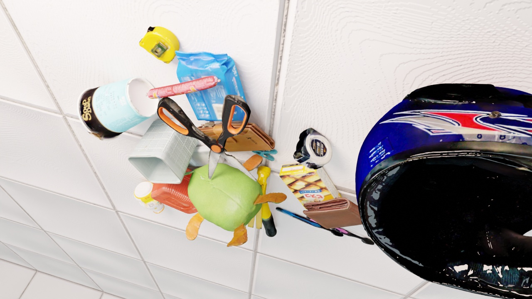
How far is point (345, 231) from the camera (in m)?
0.961
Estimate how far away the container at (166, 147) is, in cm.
79.2
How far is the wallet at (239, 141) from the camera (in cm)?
74.5
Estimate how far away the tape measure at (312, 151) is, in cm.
69.8
